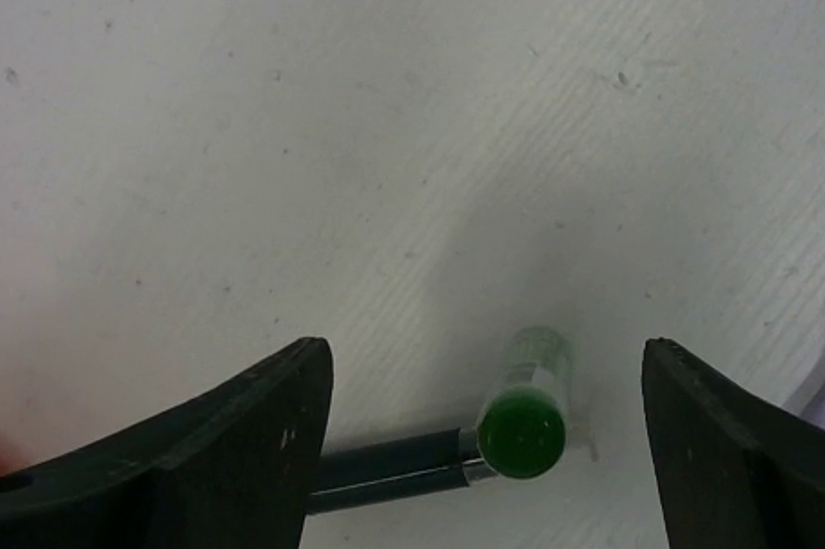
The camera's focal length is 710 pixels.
What's the fingertip-to-target distance if the target is the green-capped dark pencil near [521, 433]? Tell me briefly.
About 0.019 meters.
